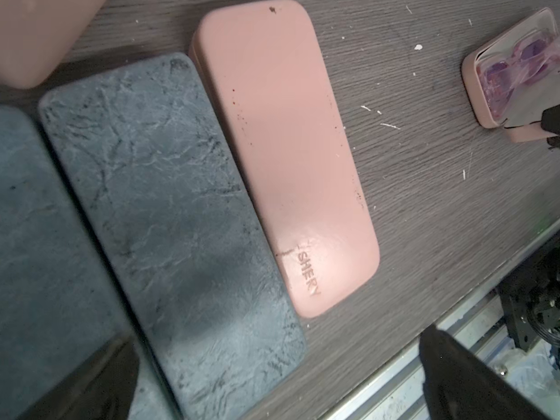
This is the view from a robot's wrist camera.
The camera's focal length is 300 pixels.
**The closed pink case seen at [284, 154] — depth (inches)? Answer in JSON.**
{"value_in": 6.1}

**Which one is closer up, point [17, 398] or point [185, 31]? Answer in JSON.**
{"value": "point [17, 398]"}

**From where this photo was taken, how far away is point [46, 211] (inches)? Answer in JSON.**
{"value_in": 4.3}

**i need the depth for point [122, 318]
Report lengths in inches. Answer in JSON.**
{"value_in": 4.9}

**What depth would a depth sensor at the camera report for point [325, 86] (inches)? Answer in JSON.**
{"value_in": 6.5}

